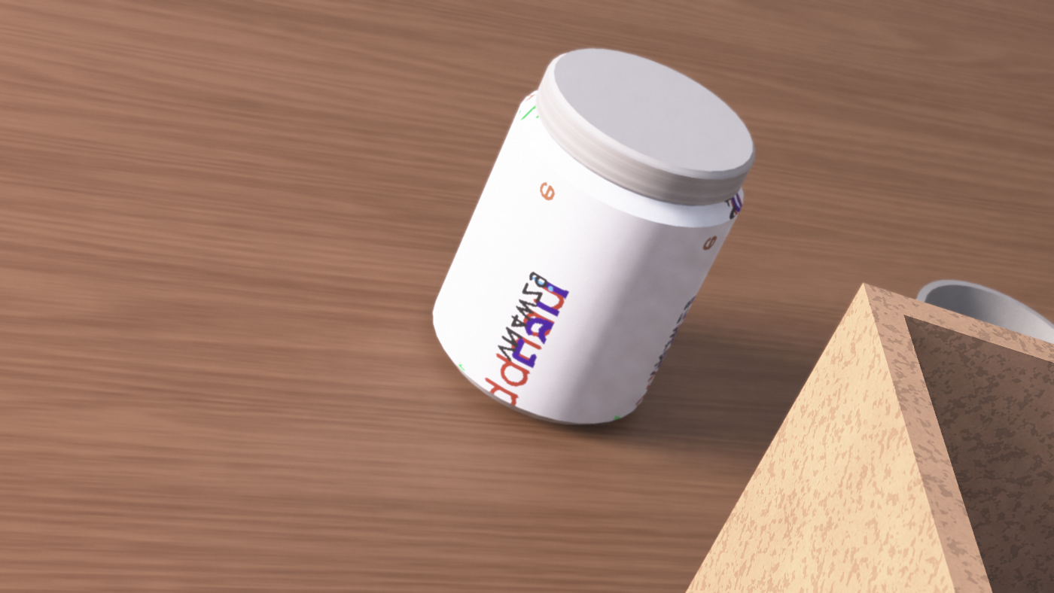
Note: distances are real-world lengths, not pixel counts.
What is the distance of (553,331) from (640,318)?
3.1 centimetres

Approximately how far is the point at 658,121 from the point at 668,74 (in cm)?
4.1

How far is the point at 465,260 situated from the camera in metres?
0.710

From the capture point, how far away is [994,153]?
42.70 inches

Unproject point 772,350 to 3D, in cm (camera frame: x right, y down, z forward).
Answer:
(10.4, 2.3, 81.9)

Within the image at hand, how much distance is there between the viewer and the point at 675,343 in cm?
79.5

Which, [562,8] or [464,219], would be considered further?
[562,8]

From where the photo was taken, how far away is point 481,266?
69.8 cm

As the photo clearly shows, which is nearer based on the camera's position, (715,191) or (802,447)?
(802,447)

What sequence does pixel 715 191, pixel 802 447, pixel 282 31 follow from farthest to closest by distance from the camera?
1. pixel 282 31
2. pixel 715 191
3. pixel 802 447

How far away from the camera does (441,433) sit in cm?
68.7

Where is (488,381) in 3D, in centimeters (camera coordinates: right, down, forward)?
(-1.4, 3.1, 70.6)

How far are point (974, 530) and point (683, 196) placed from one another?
0.247 metres

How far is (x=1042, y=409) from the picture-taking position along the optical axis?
0.417 meters

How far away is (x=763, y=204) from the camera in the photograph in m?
0.927

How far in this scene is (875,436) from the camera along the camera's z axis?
37.8 centimetres

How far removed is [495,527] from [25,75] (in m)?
0.279

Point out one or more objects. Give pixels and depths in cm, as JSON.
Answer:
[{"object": "jar", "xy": [592, 236], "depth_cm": 66.7}]
